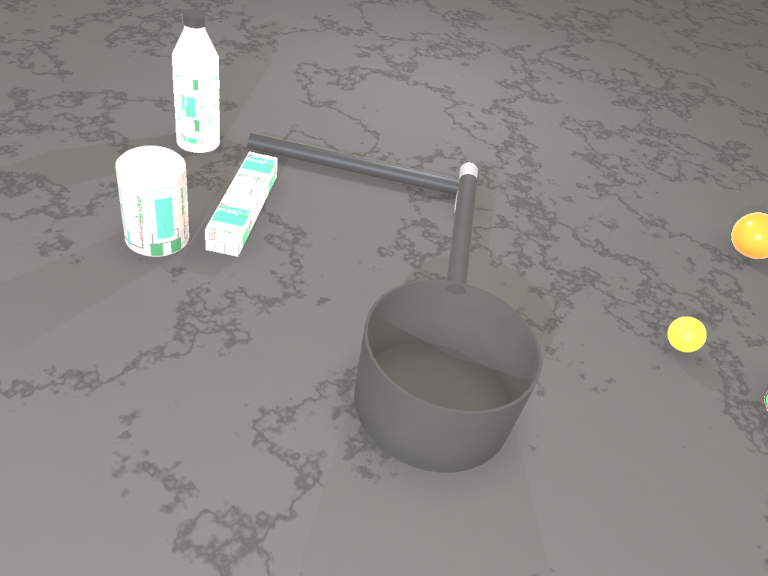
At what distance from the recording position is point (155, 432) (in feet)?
2.02

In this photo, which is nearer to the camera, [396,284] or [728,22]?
[396,284]

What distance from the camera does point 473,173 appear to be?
0.99 meters

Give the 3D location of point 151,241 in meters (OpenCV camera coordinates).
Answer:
(-0.266, -0.054, 0.768)

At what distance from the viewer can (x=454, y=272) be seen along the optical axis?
70.3 centimetres

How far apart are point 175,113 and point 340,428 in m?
0.54

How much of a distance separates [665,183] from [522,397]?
0.68 metres

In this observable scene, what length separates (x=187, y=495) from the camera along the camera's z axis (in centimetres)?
57.7

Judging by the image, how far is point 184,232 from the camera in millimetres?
791

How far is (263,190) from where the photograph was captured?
2.879 ft

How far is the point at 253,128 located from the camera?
3.397 ft

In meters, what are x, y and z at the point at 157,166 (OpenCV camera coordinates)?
(-0.248, -0.134, 0.736)

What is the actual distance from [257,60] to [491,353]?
2.522ft

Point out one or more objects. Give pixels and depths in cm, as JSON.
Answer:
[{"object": "hammer", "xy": [359, 164], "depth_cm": 96.9}, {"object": "pot", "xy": [445, 364], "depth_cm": 73.0}]

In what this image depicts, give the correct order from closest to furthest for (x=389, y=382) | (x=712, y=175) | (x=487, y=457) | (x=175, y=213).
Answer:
(x=389, y=382) → (x=487, y=457) → (x=175, y=213) → (x=712, y=175)

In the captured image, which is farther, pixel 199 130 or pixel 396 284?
pixel 199 130

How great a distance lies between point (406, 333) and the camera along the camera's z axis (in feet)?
2.40

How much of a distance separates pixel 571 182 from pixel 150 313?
67.7 cm
